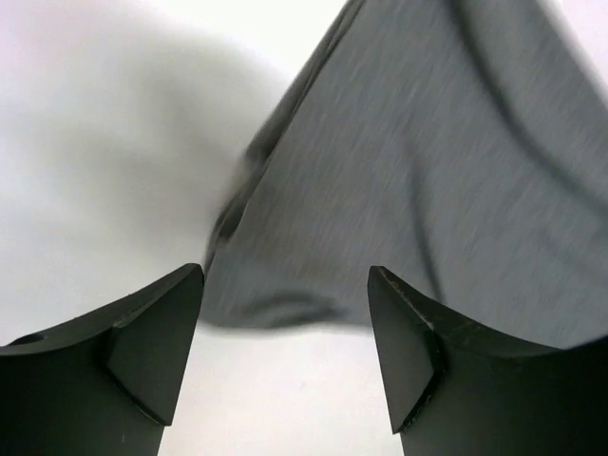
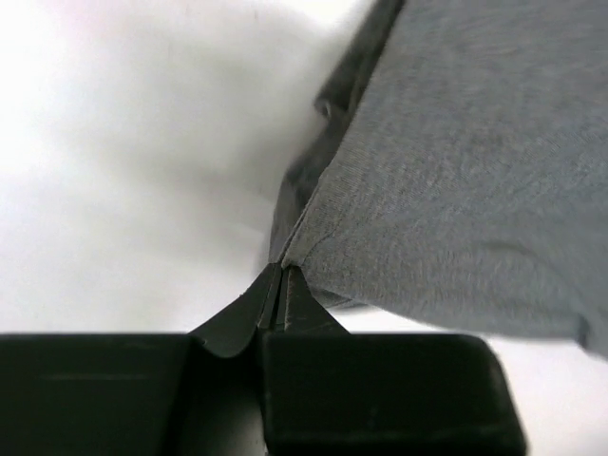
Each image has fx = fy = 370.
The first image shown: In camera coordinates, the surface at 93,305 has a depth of 26.4 cm.
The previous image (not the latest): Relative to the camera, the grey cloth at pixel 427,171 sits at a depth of 24.2 cm.
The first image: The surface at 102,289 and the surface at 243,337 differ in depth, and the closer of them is the surface at 102,289.
